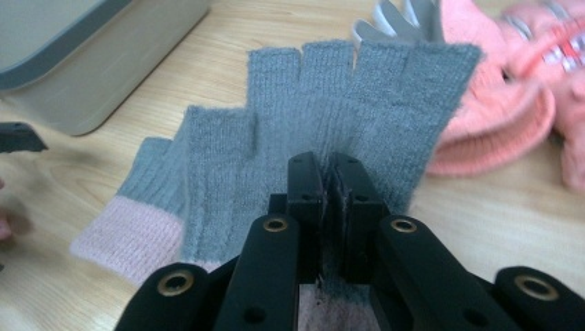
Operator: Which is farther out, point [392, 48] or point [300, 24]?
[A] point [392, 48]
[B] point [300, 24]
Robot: [B]
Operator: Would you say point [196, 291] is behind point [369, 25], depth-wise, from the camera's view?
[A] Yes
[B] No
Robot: [B]
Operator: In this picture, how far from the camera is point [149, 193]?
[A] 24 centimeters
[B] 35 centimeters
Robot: [A]
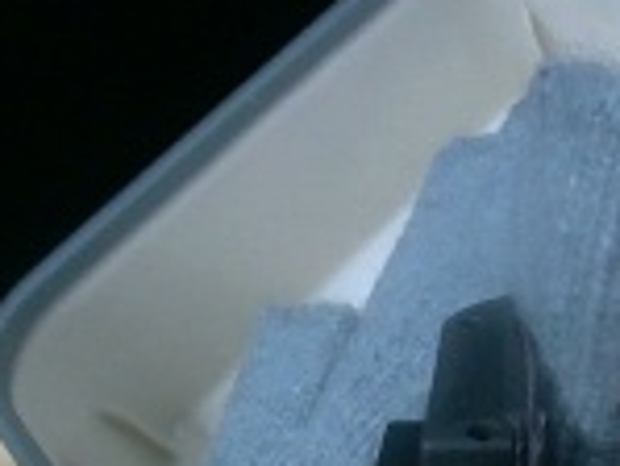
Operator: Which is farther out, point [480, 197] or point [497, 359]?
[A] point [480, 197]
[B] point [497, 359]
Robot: [A]
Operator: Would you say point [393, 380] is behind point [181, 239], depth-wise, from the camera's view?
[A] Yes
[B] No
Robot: [B]
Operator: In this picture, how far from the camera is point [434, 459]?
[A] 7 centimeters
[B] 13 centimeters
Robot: [A]
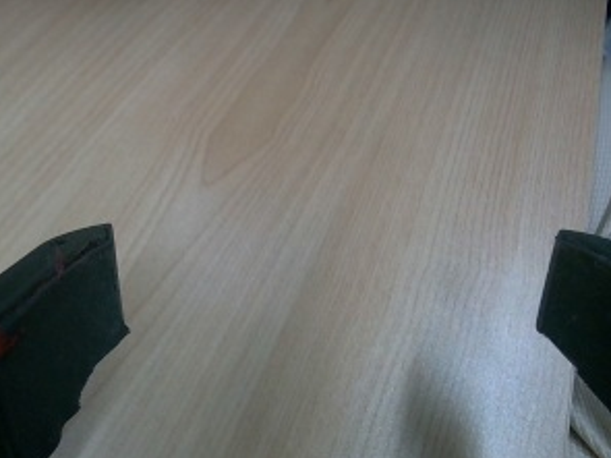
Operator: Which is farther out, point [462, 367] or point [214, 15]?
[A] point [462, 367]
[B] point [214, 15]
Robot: [B]
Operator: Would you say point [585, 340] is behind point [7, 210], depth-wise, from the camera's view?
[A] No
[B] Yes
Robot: [A]
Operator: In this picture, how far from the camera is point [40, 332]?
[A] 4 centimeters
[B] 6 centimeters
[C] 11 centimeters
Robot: [B]
